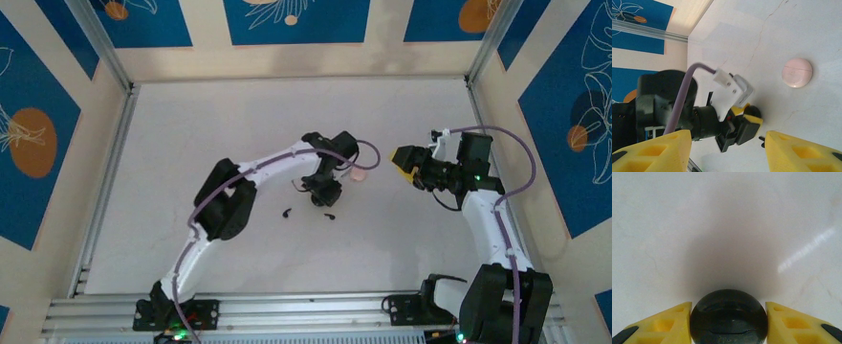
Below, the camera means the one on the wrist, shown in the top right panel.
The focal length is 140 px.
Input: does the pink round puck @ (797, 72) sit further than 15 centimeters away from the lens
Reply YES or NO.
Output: YES.
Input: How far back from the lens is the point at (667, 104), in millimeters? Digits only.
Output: 175
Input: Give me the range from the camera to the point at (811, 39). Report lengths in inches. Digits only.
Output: 8.9
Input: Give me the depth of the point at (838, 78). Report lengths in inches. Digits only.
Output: 7.6
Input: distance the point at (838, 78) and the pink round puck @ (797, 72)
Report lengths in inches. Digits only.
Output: 2.1
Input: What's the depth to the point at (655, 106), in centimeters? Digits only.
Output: 18.2
